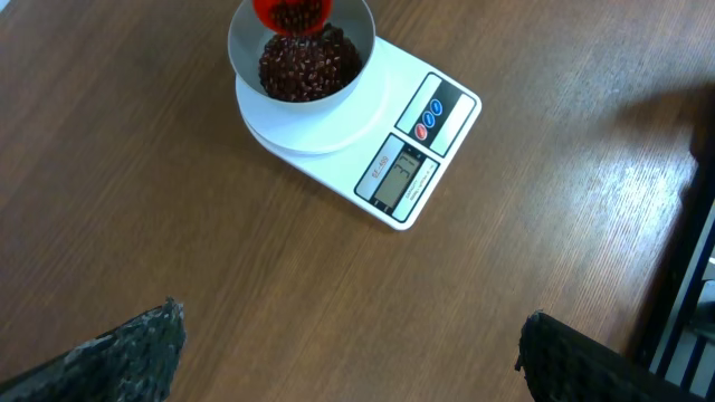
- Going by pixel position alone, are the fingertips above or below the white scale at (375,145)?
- The fingertips appear below the white scale at (375,145) in the picture.
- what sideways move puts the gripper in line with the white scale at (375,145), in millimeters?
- That's 17mm right.
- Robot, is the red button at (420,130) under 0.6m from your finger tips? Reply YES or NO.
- YES
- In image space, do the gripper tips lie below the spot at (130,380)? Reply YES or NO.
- NO.
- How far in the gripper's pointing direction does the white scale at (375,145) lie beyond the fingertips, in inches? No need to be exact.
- Approximately 10in.
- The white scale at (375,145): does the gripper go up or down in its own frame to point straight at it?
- Move the gripper down.
